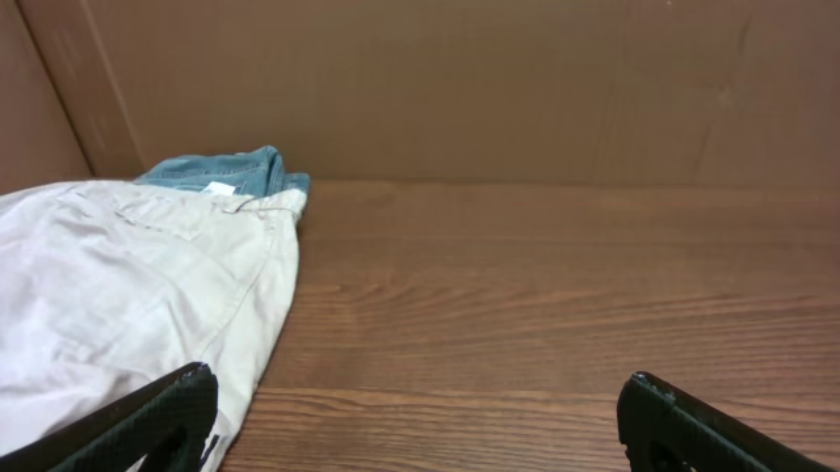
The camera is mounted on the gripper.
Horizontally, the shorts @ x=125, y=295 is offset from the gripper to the left.
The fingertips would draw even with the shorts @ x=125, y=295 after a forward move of 21.0 centimeters.
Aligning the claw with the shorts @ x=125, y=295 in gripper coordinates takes 23.6 centimeters left and 11.8 centimeters down.
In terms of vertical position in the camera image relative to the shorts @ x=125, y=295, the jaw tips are further down.
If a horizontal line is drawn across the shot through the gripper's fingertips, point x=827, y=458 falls below it.
